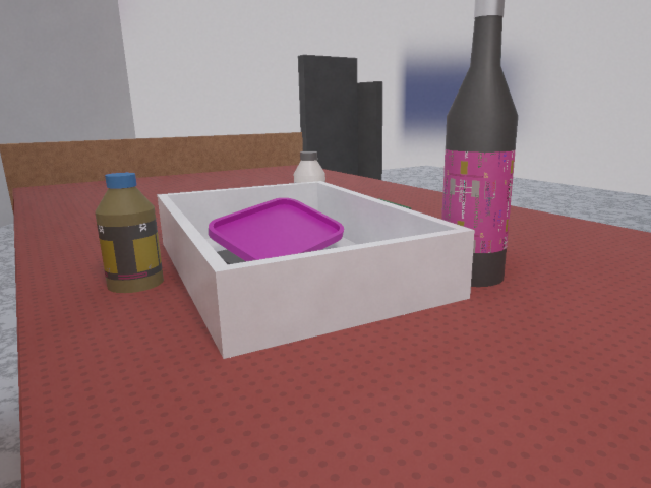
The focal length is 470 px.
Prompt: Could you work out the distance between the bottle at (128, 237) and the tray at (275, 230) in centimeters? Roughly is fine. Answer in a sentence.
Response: I'd say 18 centimetres.

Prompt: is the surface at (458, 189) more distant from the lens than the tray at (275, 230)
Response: no

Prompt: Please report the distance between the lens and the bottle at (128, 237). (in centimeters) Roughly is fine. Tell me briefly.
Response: Estimated at 52 centimetres.

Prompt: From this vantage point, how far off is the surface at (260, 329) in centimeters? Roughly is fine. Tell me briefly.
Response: Depth: 40 centimetres.

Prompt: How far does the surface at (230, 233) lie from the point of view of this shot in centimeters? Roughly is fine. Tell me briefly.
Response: Roughly 61 centimetres from the viewpoint.

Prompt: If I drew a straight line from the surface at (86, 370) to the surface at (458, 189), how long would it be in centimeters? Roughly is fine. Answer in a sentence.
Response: The distance is about 39 centimetres.

